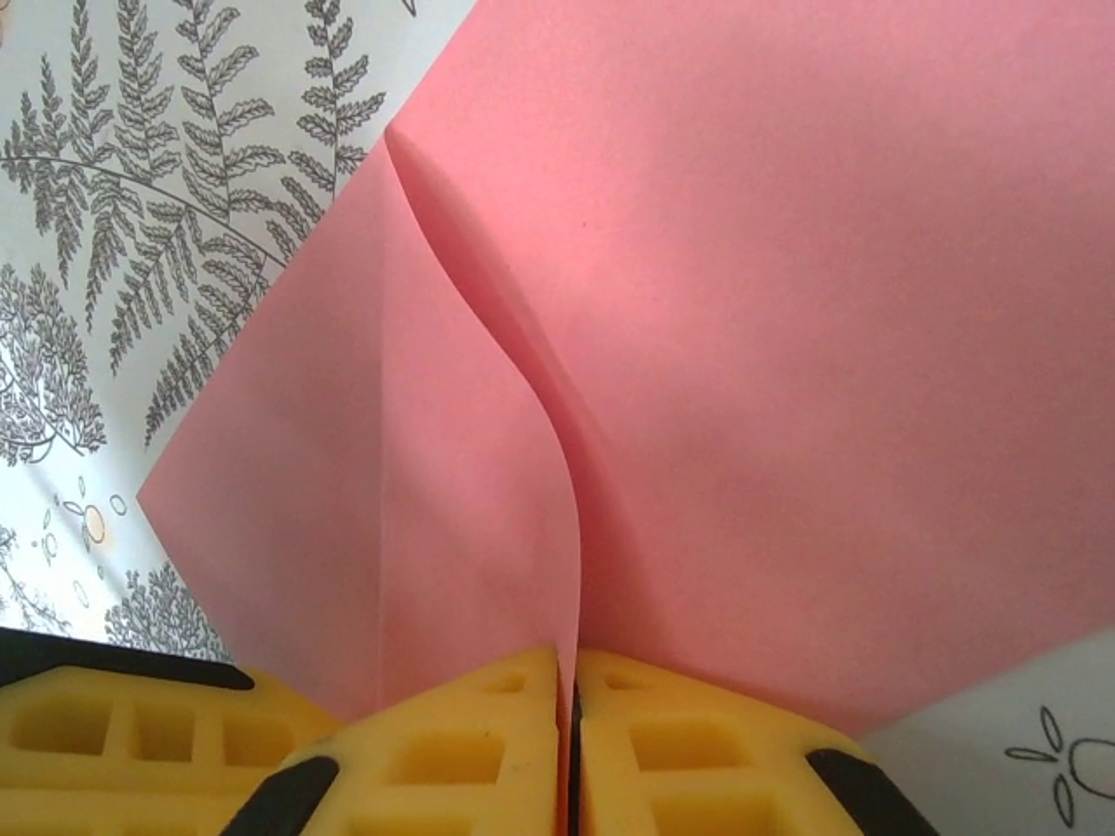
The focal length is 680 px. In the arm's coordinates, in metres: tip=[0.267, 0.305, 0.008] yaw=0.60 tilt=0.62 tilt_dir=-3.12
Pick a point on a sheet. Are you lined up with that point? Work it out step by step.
Sheet: pixel (784, 349)
Spot straight below the gripper: (571, 676)
Offset right in the image ≈ 0.028 m
Offset up in the image ≈ 0.044 m
Image right, in the arm's axes = (cos(yaw), sin(yaw)) = (cos(0.60), sin(0.60)) = (0.825, 0.565)
Image up, in the arm's axes = (-sin(yaw), cos(yaw)) = (-0.565, 0.825)
Move = offset right × image right + offset up × image up = 0.028 × (0.825, 0.565) + 0.044 × (-0.565, 0.825) = (-0.002, 0.052) m
Goal = tip + move = (0.267, 0.305) + (-0.002, 0.052) = (0.265, 0.357) m
Length of the move = √((-0.002)² + 0.052²) = 0.052 m
Lined up (within 0.02 m)? 0.052 ≥ 0.02, so no
